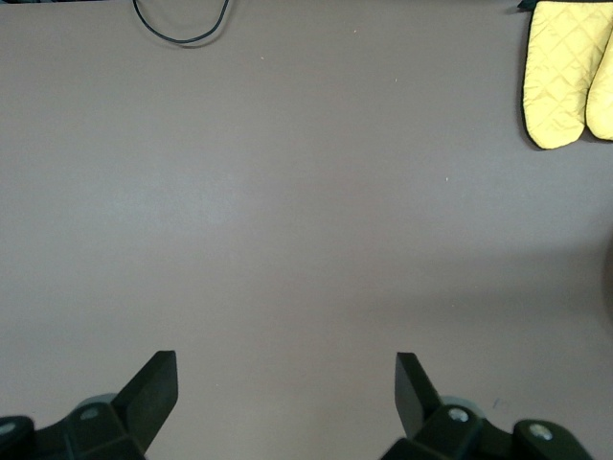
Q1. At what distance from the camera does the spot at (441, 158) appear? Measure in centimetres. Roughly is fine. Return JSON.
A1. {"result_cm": 60}

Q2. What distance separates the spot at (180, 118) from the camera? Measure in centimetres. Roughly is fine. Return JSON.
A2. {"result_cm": 60}

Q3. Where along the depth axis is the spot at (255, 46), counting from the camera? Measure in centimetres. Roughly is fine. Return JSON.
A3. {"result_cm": 60}

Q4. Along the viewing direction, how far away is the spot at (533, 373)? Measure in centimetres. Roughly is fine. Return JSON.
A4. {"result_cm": 60}

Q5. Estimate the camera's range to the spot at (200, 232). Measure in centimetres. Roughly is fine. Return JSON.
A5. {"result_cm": 60}

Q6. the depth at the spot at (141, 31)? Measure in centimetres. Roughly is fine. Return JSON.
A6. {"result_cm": 60}

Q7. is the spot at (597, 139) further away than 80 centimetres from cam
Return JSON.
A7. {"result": false}

